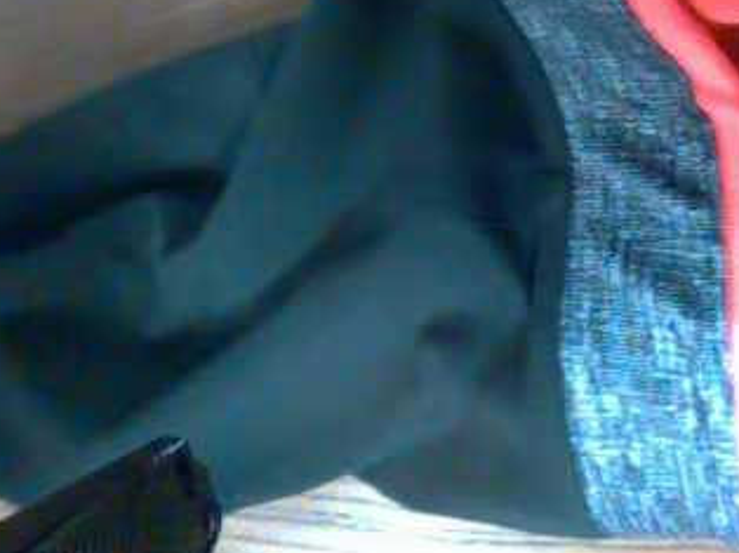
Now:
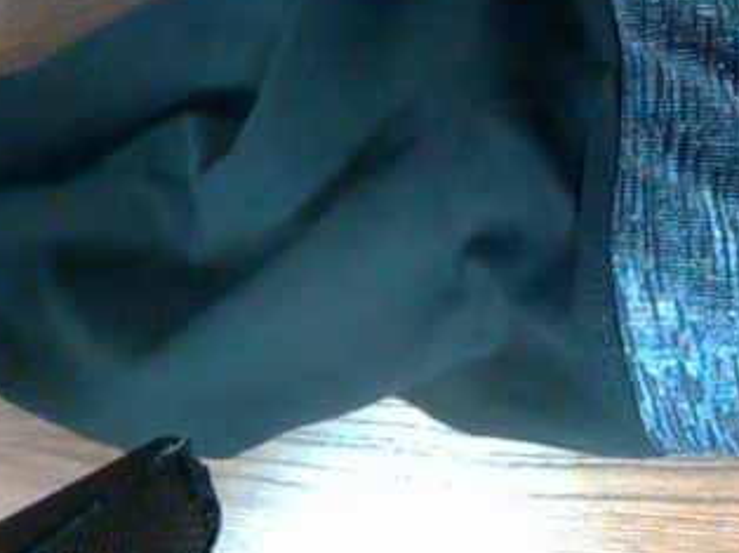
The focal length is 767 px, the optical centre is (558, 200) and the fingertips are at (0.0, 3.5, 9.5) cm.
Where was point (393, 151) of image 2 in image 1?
[357, 240]
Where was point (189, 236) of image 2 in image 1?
[149, 313]
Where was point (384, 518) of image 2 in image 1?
out of view
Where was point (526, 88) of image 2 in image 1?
[482, 190]
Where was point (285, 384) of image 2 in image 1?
[247, 460]
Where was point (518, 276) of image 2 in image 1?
[473, 363]
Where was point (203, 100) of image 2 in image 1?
[171, 181]
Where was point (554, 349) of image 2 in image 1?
[505, 433]
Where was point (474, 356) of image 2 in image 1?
[430, 437]
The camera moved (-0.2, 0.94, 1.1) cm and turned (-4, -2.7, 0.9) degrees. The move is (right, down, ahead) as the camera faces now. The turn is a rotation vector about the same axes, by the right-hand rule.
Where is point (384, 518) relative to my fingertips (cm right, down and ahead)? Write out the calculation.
Same point in image 1: out of view, so can't triangulate
Estimated depth ≈ 27.6 cm
Right of the camera ≈ -6.3 cm
Down from the camera ≈ 11.6 cm
From the fingertips = (right, down, depth) - fingertips = (-6.3, 11.6, 27.6) - (0.0, 3.5, 9.5) = (-6.3, 8.1, 18.1) cm
Between the fingers? no
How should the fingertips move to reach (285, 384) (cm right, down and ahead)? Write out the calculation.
Same point in image 1: (247, 460)
Lens distortion: small, but the point shifts too little to triangulate reliably
Estimated depth ≈ 25.3 cm
Right of the camera = (x - centre x) * depth / focal length = (285 - 558) * 25.3 / 767 = -9.0 cm
Down from the camera = (y - centre y) * depth / focal length = (384 - 200) * 25.3 / 767 = 6.1 cm
From the fingertips = (right, down, depth) - fingertips = (-9.0, 6.1, 25.3) - (0.0, 3.5, 9.5) = (-9.0, 2.6, 15.8) cm
Between the fingers? no
